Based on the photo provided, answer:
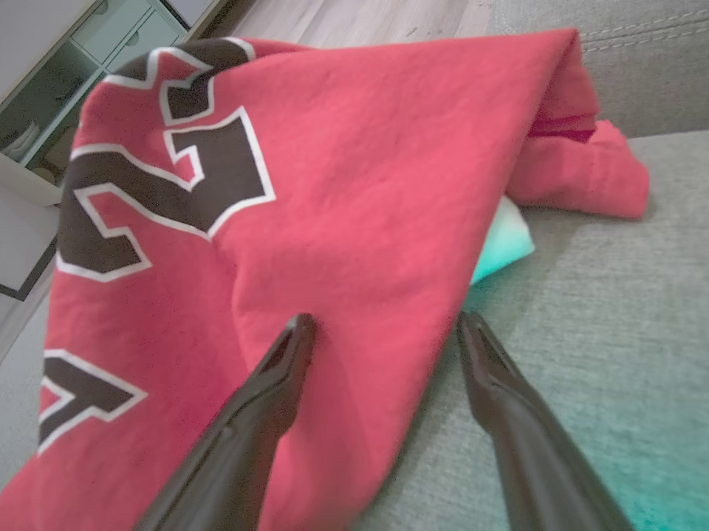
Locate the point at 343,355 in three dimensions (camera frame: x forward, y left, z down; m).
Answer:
(0.102, 0.003, 0.026)

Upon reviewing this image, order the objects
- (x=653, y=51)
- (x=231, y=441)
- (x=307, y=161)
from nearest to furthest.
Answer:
1. (x=231, y=441)
2. (x=307, y=161)
3. (x=653, y=51)

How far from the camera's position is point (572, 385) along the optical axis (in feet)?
0.27

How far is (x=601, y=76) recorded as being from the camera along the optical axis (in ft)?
0.72

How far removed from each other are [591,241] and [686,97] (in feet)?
0.60

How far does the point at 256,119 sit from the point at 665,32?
0.758 ft

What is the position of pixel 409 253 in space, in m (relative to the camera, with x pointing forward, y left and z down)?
(0.099, -0.015, -0.003)

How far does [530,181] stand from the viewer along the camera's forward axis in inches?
4.22

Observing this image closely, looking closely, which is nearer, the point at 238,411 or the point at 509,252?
the point at 238,411

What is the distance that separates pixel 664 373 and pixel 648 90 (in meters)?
0.22

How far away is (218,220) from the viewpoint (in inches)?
4.96

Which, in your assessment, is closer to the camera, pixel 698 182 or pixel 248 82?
pixel 698 182

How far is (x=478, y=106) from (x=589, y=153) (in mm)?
36

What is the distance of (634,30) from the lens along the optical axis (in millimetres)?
202

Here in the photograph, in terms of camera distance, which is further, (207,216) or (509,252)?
(207,216)

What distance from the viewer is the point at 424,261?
0.10m

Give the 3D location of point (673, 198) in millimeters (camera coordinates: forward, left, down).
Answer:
(97, -91, -20)

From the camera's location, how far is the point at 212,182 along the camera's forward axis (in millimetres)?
130

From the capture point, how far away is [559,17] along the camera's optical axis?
0.23 m

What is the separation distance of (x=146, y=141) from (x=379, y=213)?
87mm

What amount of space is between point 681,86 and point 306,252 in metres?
0.24

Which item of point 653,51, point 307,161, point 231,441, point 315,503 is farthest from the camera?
point 653,51

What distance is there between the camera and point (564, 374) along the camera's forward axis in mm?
84
